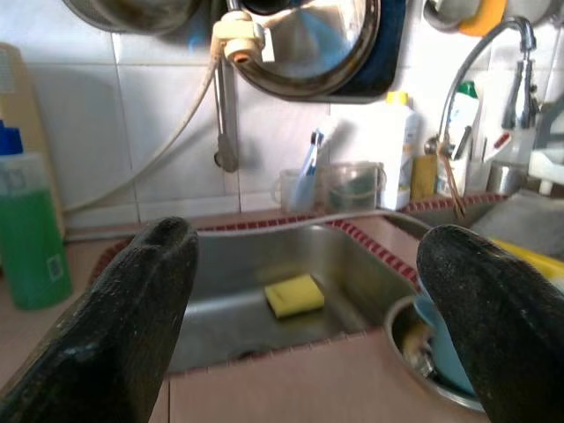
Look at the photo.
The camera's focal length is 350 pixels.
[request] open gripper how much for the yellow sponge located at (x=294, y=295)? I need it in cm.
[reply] Approximately 6.5 centimetres.
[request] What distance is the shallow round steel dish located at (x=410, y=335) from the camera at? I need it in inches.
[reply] Approximately 13.0 inches.
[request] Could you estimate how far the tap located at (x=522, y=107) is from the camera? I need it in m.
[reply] Approximately 0.602 metres.
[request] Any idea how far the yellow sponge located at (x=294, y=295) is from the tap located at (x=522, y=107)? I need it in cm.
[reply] Approximately 51.3 centimetres.
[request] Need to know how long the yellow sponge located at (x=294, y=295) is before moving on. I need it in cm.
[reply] Approximately 9.4 centimetres.
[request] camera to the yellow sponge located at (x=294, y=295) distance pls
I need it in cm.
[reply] Approximately 63.9 centimetres.
